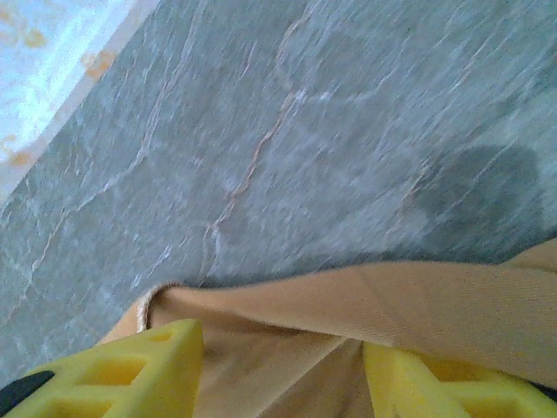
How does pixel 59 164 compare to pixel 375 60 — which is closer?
pixel 375 60

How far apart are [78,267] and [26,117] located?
0.235 ft

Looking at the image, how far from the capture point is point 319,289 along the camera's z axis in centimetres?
8.9

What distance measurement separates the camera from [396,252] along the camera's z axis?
0.298 feet

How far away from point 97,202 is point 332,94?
0.362ft

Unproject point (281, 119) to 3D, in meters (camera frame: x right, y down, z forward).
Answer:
(0.000, -0.027, 0.105)

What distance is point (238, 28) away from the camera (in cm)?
11.0

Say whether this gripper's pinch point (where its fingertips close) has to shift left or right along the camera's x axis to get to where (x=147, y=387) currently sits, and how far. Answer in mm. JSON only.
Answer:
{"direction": "left", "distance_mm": 24}

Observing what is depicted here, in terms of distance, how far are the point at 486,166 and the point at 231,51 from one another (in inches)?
3.29

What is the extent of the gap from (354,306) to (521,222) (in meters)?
0.043

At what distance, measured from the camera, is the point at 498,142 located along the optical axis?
0.260ft

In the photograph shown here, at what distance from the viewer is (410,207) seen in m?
0.089

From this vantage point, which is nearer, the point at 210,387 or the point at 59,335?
the point at 210,387

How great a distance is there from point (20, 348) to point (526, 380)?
0.223m

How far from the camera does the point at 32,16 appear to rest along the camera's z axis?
119 mm

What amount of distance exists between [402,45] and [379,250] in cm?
5.4

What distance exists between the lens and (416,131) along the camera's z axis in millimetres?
87

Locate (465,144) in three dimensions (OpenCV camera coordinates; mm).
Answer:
(45, -15, 82)

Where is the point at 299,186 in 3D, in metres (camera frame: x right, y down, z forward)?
(0.005, -0.006, 0.103)

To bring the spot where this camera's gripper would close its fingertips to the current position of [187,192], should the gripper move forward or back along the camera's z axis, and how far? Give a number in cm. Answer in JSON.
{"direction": "forward", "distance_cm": 3.0}

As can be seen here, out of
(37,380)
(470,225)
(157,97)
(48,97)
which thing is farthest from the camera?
(48,97)

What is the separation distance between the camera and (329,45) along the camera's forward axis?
97 millimetres

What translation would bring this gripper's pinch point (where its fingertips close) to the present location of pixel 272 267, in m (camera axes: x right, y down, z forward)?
(-0.003, -0.016, 0.015)

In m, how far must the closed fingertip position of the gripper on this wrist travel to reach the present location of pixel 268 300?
0.010

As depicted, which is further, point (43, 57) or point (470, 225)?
point (43, 57)

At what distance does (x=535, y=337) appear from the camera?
0.064 meters

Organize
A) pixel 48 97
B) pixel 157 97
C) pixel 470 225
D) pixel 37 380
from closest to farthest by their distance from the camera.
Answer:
pixel 37 380
pixel 470 225
pixel 157 97
pixel 48 97
